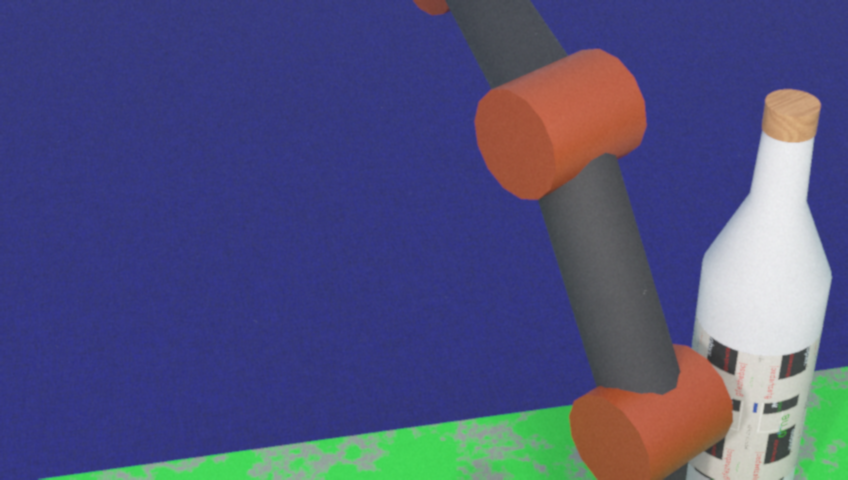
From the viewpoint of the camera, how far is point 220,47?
2.97 metres

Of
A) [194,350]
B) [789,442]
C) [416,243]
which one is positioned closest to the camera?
[789,442]

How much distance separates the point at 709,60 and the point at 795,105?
2144 millimetres

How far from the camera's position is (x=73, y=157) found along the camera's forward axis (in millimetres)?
2637

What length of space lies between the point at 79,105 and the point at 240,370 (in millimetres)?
862

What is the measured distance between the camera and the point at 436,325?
88.13 inches

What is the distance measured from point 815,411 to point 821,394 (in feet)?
0.07

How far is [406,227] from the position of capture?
2451 mm

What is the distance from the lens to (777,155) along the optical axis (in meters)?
0.82

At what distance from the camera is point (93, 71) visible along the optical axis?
2.90 m

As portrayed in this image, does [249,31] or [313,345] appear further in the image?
[249,31]

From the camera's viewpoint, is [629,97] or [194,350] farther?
[194,350]

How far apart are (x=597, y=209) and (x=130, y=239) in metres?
1.72

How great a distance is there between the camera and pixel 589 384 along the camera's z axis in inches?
83.68

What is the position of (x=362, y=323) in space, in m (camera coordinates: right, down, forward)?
(-0.094, 0.127, 2.244)

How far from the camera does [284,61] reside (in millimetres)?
2923

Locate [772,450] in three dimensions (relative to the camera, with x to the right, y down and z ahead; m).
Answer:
(0.218, 0.132, 0.923)

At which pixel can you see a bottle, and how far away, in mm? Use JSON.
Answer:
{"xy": [766, 303], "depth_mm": 856}
